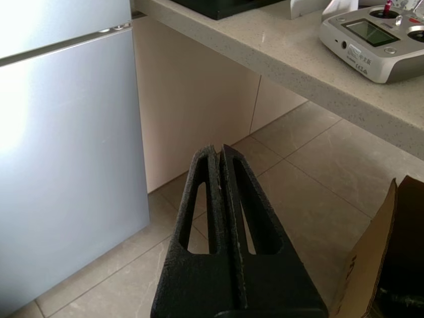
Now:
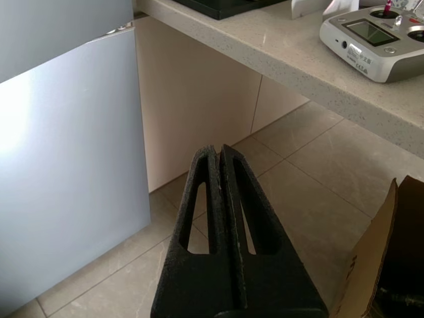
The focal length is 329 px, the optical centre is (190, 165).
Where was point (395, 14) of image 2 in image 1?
[395, 14]
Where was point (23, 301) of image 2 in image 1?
[22, 303]
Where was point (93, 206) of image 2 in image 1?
[92, 207]
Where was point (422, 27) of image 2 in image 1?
[423, 27]
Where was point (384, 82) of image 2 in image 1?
[384, 82]
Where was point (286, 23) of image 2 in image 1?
[285, 23]
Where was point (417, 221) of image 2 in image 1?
[417, 222]
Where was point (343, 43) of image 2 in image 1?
[343, 43]
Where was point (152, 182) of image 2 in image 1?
[151, 182]
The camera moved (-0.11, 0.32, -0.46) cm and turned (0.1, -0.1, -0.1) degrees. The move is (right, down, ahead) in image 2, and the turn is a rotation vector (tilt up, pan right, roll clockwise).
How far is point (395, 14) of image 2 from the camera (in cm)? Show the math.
In image 1: (395, 14)
Lens distortion: small
Without the rotation = (395, 14) rotated by (-0.1, 0.1, 0.1) degrees = (396, 15)
Disparity in x = 396 - 395 = 1 px, too small to triangulate
Estimated depth ≈ 54.5 cm
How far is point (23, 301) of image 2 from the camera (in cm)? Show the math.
In image 1: (22, 303)
Lens distortion: small
Without the rotation = (22, 303) rotated by (-0.1, 0.1, 0.1) degrees = (22, 303)
Disparity in y = 303 - 301 = 2 px, too small to triangulate
Estimated depth ≈ 103.7 cm
